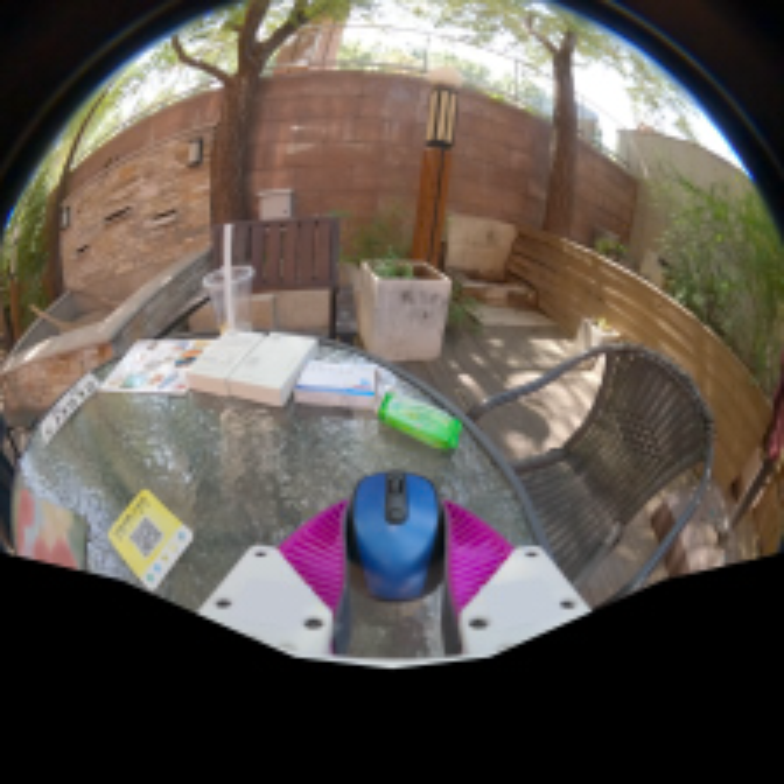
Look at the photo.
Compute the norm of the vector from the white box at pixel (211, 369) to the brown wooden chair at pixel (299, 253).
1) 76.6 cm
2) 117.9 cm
1
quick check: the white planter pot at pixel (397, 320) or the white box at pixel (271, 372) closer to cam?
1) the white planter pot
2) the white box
2
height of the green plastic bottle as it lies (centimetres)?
2.1 cm
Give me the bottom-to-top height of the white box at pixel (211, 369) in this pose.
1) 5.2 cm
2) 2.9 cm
2
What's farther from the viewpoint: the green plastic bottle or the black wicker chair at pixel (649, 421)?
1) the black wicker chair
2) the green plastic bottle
1
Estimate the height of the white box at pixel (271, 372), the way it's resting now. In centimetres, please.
2.8 cm
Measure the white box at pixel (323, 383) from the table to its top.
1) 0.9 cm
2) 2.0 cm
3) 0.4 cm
2
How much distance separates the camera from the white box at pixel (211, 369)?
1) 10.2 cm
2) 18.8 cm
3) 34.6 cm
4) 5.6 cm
3
